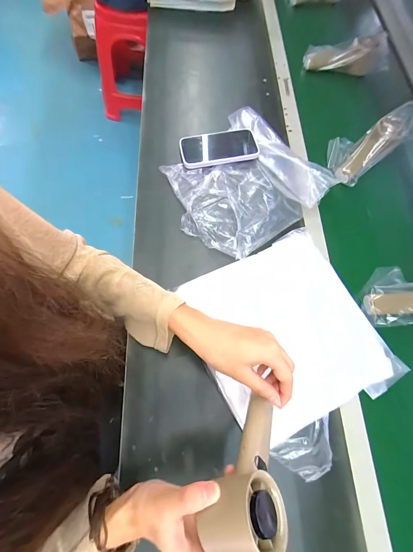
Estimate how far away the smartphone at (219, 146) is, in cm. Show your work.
Edge pixels: (180, 154), (256, 143)
Physical size parallel to the image plane ≈ 15.1 cm
Apparent size = √((256 − 180)² + (154 − 143)²) = 77 px
Focal length ≈ 270 px
Distance from the camera = focal length × physical size / apparent size = 270 × 15.1 / 77 = 52.9 cm
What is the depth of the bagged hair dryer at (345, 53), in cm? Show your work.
Edge pixels: (303, 67), (388, 50)
Physical size parallel to the image plane ≈ 19.6 cm
Apparent size = √((388 − 303)² + (67 − 50)²) = 87 px
Distance from the camera = focal length × physical size / apparent size = 270 × 19.6 / 87 = 60.8 cm
